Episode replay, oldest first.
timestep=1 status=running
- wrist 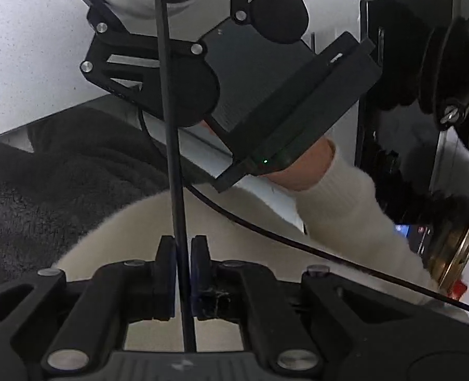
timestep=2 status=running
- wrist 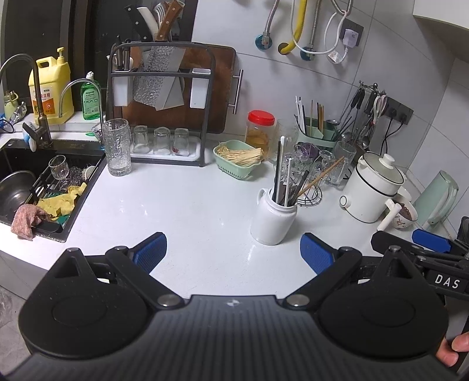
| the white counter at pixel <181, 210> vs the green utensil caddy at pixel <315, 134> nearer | the white counter |
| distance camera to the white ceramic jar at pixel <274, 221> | 45.6 centimetres |
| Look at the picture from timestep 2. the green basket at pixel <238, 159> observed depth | 66.3 centimetres |
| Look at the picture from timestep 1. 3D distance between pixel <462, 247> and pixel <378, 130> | 35.3 centimetres |
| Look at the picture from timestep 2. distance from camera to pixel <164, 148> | 68.8 centimetres |
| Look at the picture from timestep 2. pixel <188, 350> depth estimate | 4.0 centimetres |
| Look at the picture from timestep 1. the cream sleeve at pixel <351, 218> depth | 32.7 centimetres |
